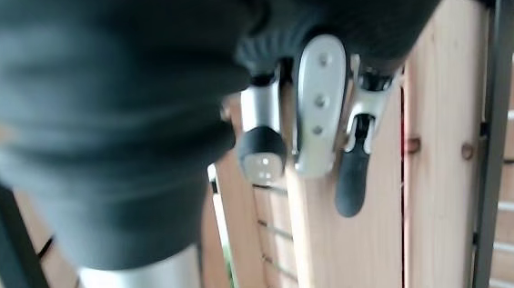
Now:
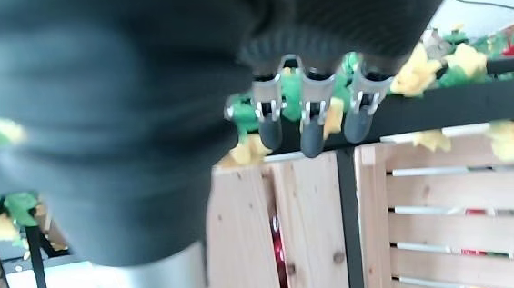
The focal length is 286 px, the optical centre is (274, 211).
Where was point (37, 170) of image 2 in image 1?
on the gripper
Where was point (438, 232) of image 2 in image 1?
out of view
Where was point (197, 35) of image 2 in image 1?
on the gripper
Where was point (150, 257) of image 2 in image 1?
on the gripper
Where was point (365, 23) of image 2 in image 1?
on the gripper
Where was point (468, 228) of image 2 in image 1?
out of view
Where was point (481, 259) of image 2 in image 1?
out of view
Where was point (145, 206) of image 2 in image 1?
on the gripper
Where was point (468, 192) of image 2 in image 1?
out of view
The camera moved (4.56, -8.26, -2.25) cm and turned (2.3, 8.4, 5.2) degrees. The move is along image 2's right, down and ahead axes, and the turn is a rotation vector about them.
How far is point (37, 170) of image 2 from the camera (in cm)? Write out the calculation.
Same point in image 1: it moves with the camera, so can't triangulate
Depth by eye ≈ 4.9 cm
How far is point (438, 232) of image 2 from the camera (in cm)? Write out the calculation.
Same point in image 1: out of view, so can't triangulate
Depth by eye ≈ 48.5 cm
